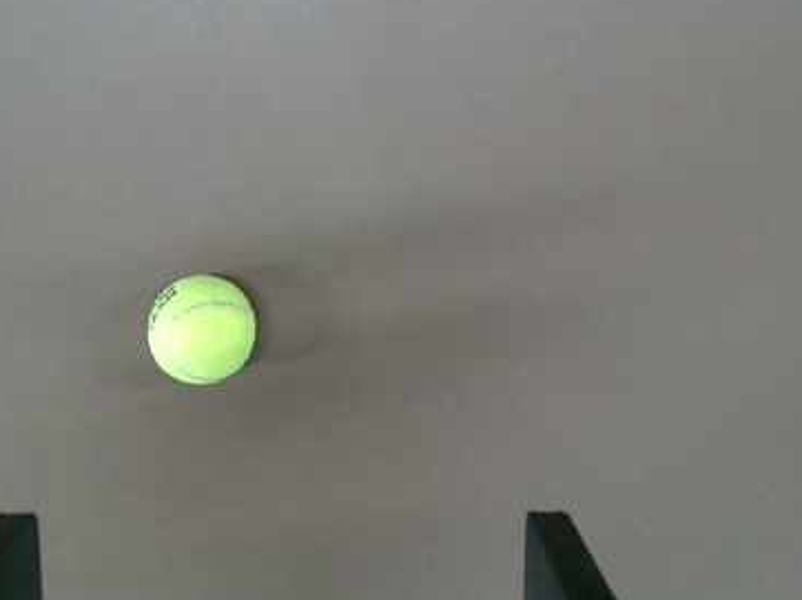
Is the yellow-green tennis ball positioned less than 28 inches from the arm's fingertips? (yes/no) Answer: Yes
